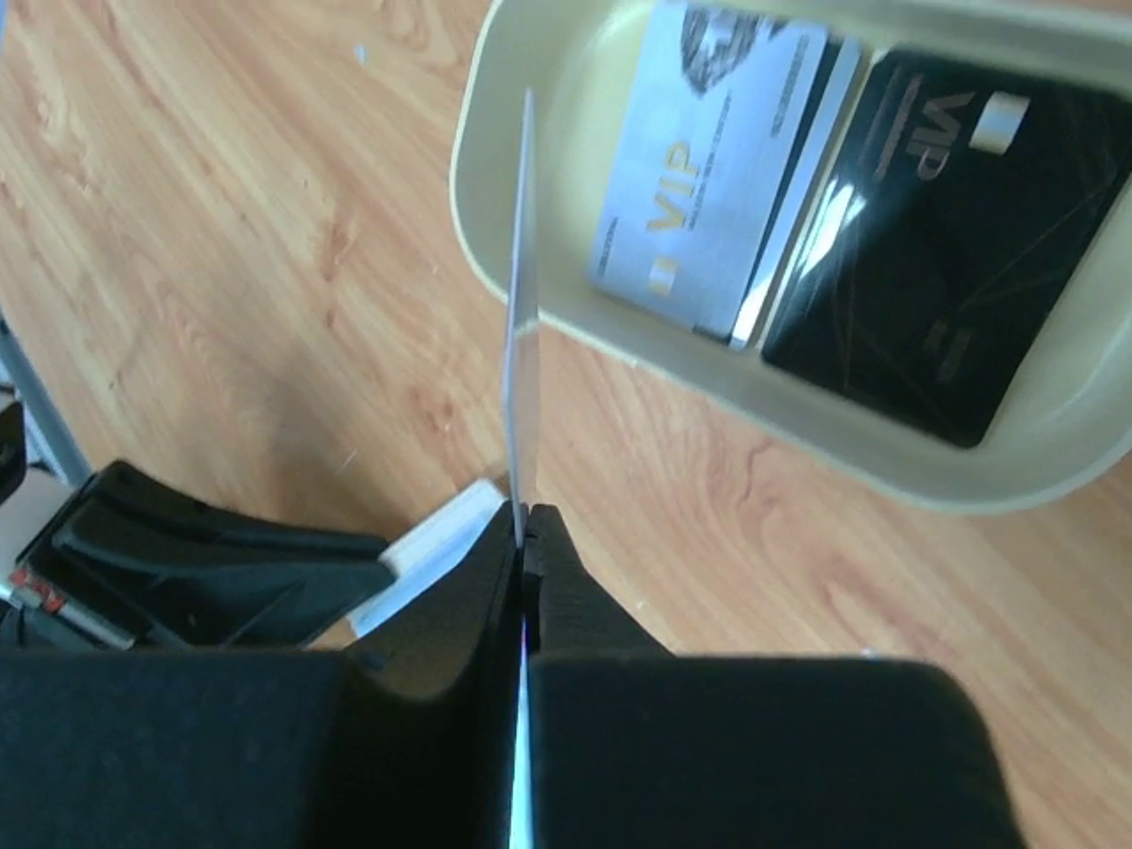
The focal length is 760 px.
I'm about to grab the black card at pixel (989, 158). How wide is it? Tell me briefly.
I'd estimate 6.3 cm.
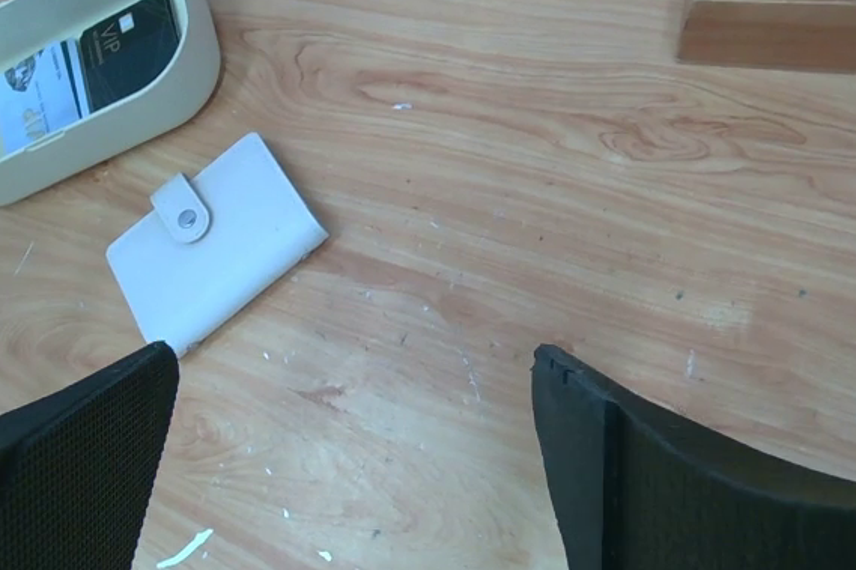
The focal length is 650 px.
I'm about to grab the card holder at pixel (227, 232). How wide is it? Tell me briefly.
I'd estimate 10.3 cm.
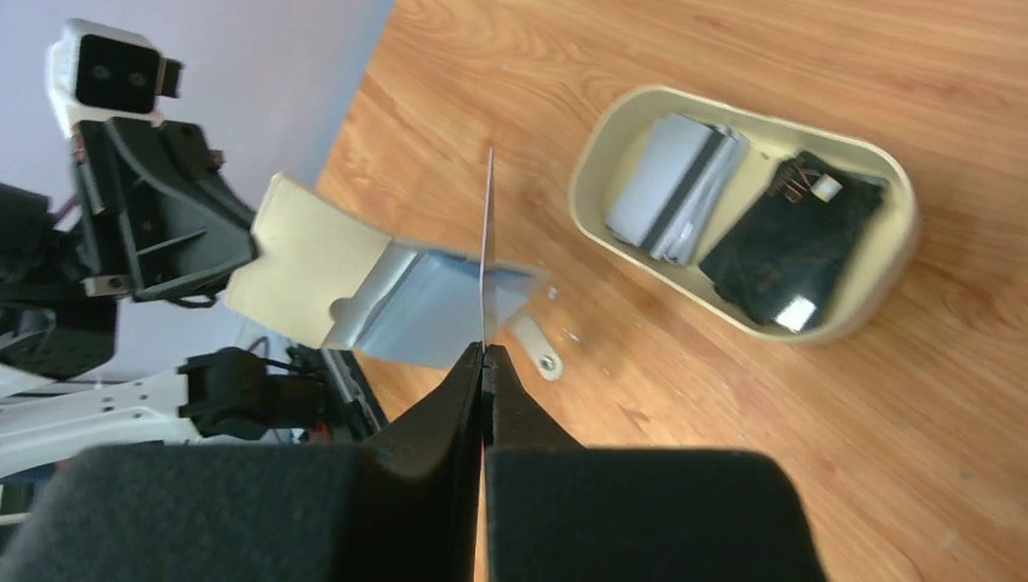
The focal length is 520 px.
I'm about to grab the beige oval tray at pixel (609, 160). How wide is it? Tell me briefly.
I'd estimate 11.1 cm.
